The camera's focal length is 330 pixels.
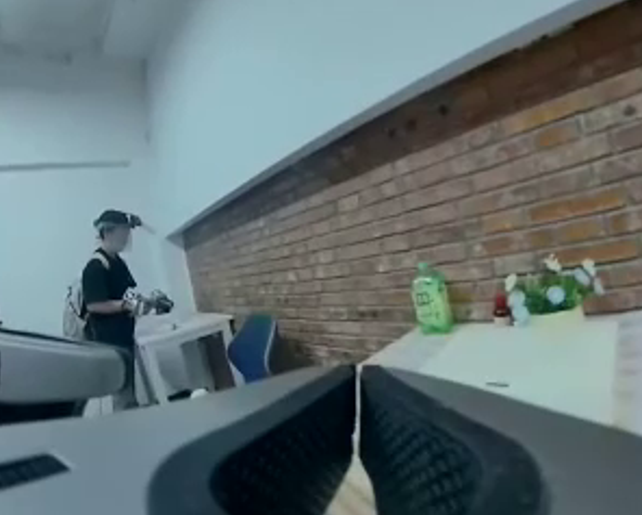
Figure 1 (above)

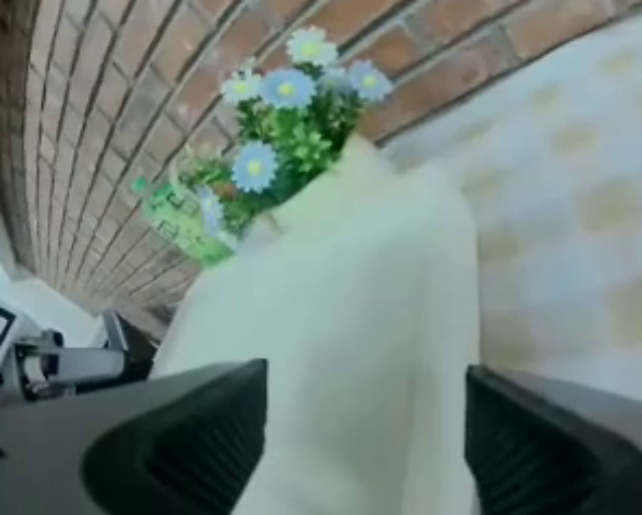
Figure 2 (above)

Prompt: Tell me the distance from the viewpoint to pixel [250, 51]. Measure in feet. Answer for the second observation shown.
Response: About 1.1 ft.

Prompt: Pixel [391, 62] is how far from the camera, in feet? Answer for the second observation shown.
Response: 1.0 ft, roughly.

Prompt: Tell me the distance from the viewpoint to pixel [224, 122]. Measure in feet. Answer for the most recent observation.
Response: It's roughly 1.4 ft from the lens.

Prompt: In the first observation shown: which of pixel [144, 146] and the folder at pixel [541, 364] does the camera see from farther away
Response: Pixel [144, 146] is farther.

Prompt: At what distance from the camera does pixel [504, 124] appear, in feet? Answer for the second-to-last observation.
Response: I'd estimate 2.3 ft.

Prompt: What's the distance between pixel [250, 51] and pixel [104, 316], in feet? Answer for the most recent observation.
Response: That's roughly 4.2 ft.

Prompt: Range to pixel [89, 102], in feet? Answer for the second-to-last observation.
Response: 7.9 ft or so.

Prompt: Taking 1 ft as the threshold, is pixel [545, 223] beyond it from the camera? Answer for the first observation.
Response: yep

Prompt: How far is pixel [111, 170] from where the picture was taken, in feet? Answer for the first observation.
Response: 8.3 ft from the camera.

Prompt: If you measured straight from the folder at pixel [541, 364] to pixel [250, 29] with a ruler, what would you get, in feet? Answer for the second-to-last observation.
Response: 5.2 ft

